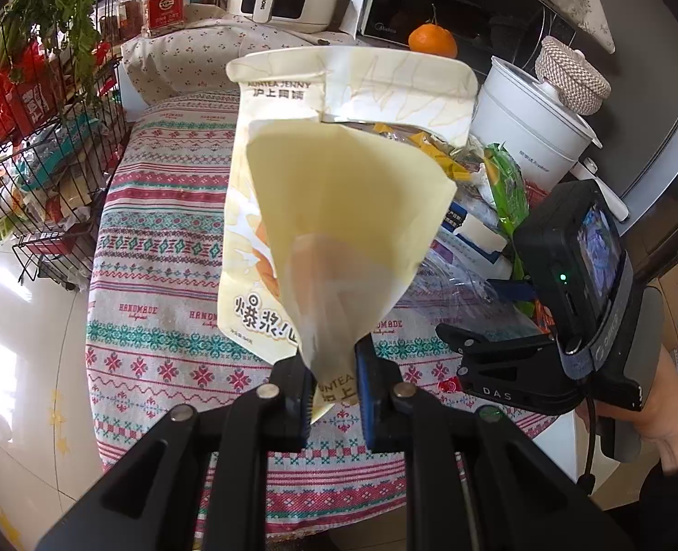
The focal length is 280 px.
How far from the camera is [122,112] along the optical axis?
0.37m

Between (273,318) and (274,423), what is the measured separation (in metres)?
0.07

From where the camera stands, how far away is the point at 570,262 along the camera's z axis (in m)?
0.10

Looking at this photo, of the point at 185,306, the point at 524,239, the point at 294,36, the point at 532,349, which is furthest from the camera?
the point at 294,36

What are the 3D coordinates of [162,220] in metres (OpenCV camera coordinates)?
(-0.176, -0.054, 0.239)

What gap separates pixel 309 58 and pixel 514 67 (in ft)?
1.72

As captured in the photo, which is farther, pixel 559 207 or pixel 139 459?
pixel 559 207

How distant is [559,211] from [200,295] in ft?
0.82

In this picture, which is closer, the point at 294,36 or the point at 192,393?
the point at 192,393

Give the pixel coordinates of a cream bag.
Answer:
(328,198)

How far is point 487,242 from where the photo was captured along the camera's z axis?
0.21 m

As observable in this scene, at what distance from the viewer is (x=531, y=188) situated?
0.34m

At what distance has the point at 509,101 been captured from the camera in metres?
0.30

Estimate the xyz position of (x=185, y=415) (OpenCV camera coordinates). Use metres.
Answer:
(-0.044, 0.040, 0.065)

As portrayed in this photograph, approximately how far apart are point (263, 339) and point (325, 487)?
0.418ft

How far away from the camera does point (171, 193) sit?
256mm

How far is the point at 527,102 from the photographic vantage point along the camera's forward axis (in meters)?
0.28

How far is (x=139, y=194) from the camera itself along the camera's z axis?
0.806ft
